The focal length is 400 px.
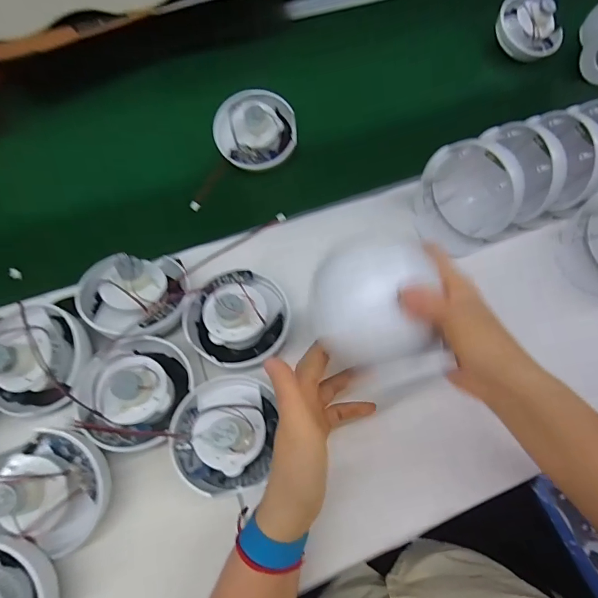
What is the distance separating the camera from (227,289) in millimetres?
414

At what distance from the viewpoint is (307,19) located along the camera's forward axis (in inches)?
30.17

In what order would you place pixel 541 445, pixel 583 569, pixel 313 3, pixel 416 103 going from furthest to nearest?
1. pixel 416 103
2. pixel 313 3
3. pixel 583 569
4. pixel 541 445

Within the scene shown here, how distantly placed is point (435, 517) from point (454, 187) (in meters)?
0.383

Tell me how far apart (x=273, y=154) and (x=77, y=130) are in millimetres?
369

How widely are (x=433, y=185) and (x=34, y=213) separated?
58.3 centimetres

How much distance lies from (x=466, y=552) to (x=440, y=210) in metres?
0.401

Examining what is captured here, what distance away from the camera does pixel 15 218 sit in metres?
0.629

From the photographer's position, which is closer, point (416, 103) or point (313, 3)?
point (313, 3)

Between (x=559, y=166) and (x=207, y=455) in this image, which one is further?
(x=559, y=166)

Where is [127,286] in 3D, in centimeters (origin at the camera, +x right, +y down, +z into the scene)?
(-16.3, -1.1, 40.5)

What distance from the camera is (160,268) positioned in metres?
0.457

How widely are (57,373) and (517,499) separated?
53.3 cm

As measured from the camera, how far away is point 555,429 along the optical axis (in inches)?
11.48

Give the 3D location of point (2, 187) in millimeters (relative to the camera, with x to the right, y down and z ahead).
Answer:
(-420, -157, 621)

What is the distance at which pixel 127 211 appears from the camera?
0.759 metres

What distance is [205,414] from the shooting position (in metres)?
0.369

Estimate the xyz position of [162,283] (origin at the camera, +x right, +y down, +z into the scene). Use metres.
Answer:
(-0.141, -0.015, 0.438)

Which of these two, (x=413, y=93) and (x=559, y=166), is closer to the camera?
(x=559, y=166)

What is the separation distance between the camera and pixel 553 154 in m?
0.416

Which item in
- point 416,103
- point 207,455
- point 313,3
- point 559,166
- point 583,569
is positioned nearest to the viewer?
point 207,455

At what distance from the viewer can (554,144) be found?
0.423 metres

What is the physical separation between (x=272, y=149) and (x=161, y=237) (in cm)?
34.0
